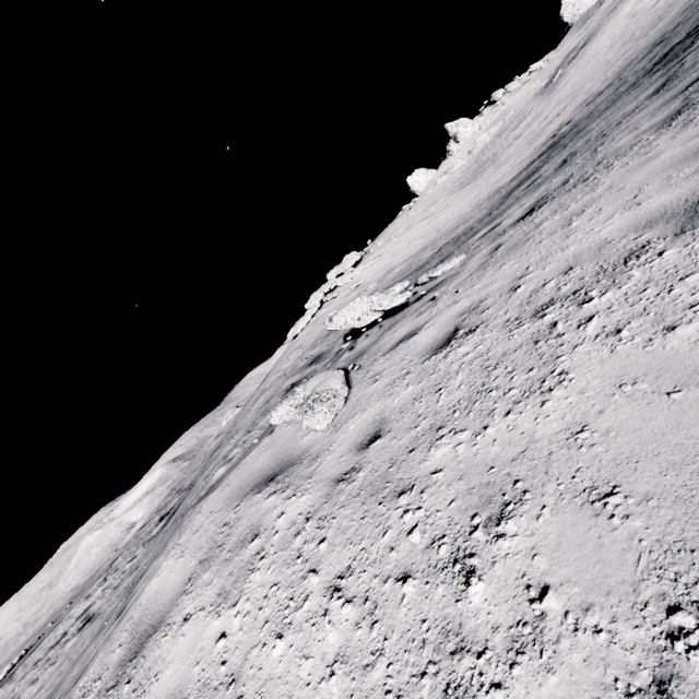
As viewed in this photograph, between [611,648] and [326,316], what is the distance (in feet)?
54.5

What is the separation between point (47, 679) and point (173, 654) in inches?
582

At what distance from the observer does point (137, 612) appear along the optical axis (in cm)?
359

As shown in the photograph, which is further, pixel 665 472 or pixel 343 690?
pixel 343 690

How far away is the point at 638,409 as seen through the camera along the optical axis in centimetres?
156

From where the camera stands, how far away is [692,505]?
45.2 inches

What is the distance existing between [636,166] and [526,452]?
180 inches

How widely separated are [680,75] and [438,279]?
6774 mm

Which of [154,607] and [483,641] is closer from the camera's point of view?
[483,641]

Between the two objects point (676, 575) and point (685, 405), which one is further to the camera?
point (685, 405)

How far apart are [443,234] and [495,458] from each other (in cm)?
1443

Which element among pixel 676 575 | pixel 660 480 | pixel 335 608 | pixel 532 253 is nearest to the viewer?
pixel 676 575

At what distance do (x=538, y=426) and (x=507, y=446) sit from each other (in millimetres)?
194

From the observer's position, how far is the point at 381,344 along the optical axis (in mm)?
5273

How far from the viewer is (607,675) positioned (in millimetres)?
1002

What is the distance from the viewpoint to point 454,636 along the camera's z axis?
4.44 ft

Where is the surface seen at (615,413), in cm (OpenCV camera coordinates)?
(123, 30, 162)

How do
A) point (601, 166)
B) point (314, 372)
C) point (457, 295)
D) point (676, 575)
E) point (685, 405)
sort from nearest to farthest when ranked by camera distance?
point (676, 575) < point (685, 405) < point (457, 295) < point (601, 166) < point (314, 372)

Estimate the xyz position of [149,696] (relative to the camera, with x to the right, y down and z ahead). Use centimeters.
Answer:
(-140, 243, 245)

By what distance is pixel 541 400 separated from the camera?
2010 millimetres

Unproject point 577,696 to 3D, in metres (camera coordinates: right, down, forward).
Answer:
(0.66, 1.01, 1.02)

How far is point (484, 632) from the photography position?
129 cm

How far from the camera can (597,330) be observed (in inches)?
86.3
